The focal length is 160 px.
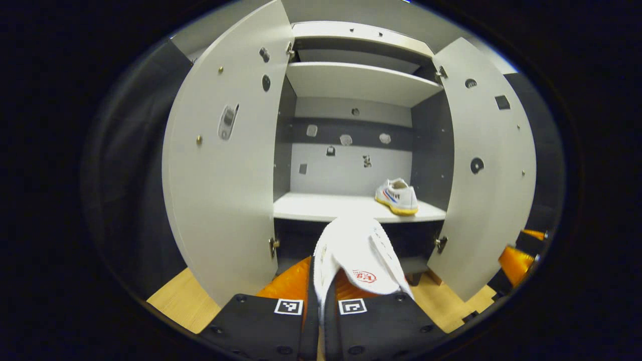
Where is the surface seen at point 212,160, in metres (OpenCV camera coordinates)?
(-0.125, -0.031, 0.156)

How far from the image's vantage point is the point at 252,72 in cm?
18.5

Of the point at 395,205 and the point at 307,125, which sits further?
the point at 307,125

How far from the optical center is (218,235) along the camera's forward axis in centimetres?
17.0

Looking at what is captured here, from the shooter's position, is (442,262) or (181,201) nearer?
(181,201)

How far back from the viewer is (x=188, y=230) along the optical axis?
0.381 ft

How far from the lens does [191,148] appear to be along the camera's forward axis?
0.382ft

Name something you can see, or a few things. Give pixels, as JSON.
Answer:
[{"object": "white shoe", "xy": [359, 246]}]

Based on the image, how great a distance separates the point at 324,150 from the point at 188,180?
52.1 centimetres

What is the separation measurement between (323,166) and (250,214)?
0.402 m

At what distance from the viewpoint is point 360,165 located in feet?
2.021

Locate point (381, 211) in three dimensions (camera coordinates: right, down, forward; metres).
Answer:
(0.173, 0.089, 0.418)

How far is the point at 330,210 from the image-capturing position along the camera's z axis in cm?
42.2

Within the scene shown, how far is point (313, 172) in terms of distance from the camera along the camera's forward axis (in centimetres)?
62.3

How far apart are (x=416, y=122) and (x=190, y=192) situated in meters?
0.749

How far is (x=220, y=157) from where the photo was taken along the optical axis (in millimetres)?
171

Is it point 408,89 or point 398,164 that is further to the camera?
point 398,164

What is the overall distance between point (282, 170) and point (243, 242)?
302 mm
